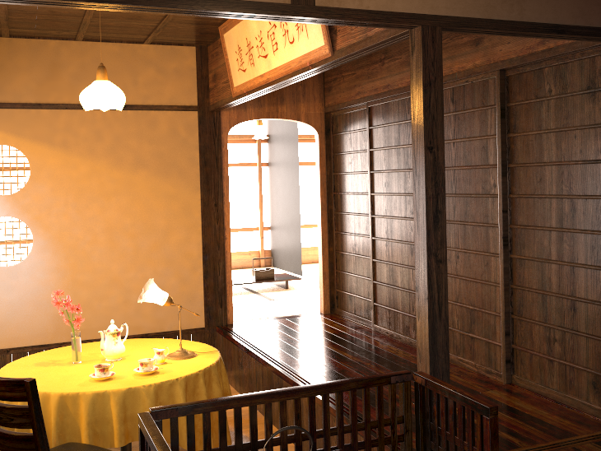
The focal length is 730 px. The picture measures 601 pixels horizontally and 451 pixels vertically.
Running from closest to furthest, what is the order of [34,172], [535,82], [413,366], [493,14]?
[493,14] → [535,82] → [413,366] → [34,172]

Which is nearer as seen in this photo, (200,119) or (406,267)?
(406,267)

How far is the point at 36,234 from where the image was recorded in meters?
6.31

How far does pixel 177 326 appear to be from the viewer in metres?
6.77

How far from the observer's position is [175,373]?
167 inches

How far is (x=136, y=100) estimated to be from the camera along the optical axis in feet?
21.5

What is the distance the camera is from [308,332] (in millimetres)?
6439

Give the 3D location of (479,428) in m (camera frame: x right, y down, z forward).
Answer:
(0.67, 0.75, 2.71)

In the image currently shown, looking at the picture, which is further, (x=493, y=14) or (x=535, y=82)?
(x=535, y=82)

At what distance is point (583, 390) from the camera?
406 cm

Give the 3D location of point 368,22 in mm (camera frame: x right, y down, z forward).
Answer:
(289, -864, 3069)

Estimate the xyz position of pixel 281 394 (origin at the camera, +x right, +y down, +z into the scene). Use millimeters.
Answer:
(-76, 673, 2939)

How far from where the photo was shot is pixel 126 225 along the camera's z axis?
259 inches

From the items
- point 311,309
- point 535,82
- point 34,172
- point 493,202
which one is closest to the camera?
point 535,82

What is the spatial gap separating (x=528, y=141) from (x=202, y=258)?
3445 mm

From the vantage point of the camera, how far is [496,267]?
15.4 ft

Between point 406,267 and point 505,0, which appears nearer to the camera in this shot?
point 505,0

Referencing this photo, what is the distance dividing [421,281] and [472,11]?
1.24m

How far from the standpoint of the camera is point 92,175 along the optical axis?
21.1ft

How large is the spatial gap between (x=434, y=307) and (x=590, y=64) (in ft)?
5.57

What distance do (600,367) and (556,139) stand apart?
4.26 feet

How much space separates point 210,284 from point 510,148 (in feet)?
10.9

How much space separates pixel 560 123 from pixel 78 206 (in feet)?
13.6
